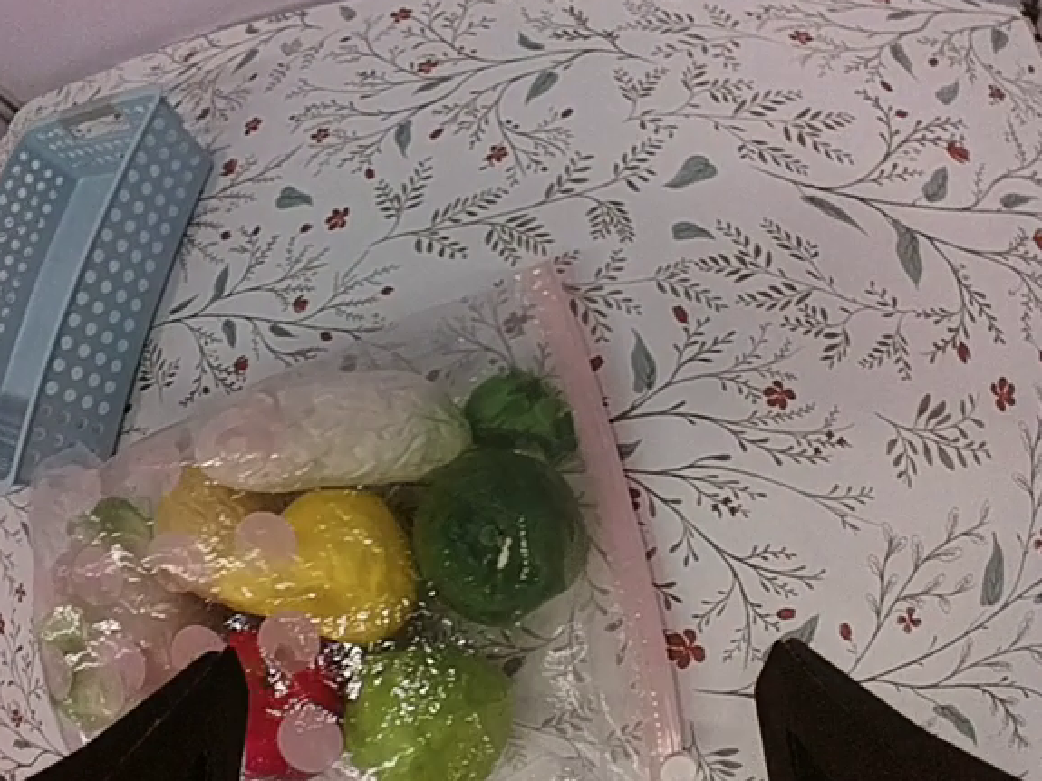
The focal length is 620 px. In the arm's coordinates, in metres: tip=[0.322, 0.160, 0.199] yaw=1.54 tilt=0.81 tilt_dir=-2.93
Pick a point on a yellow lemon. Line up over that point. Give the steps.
Yellow lemon: at (348, 578)
Spot straight below the gripper: (603, 616)
Error right in the image ≈ -0.094 m
Error up in the image ≈ 0.019 m
Image right, in the arm's axes = (cos(yaw), sin(yaw)) = (cos(1.54), sin(1.54)) = (0.031, 1.000)
Image up, in the arm's axes = (-sin(yaw), cos(yaw)) = (-1.000, 0.031)
Move = error right * image right + error up * image up = -0.094 * (0.031, 1.000) + 0.019 * (-1.000, 0.031) = (-0.022, -0.093) m
Target = tip + move = (0.322, 0.160) + (-0.022, -0.093) = (0.300, 0.067) m
Distance to move = sqrt((-0.022)^2 + (-0.093)^2) = 0.096 m
Lined up before the move (within 0.02 m)? 0.096 >= 0.02, so no
